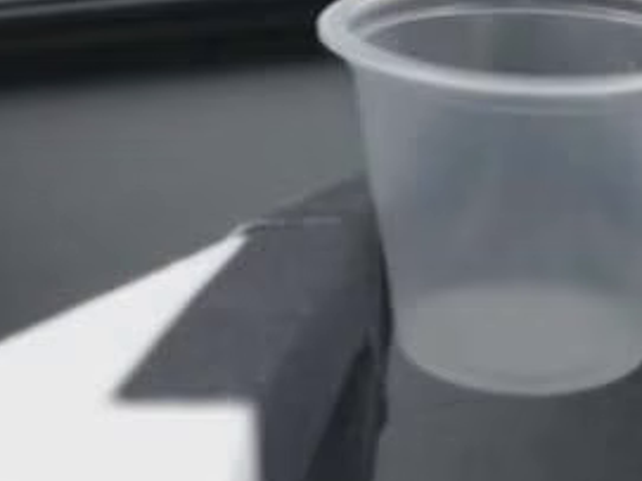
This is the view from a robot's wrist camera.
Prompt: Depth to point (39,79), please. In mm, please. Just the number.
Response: 599

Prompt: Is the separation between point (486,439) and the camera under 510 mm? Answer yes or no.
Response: yes

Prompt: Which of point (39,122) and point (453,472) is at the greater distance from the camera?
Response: point (39,122)

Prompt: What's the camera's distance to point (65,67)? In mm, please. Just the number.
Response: 602

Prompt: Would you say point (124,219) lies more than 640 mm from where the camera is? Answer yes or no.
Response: no

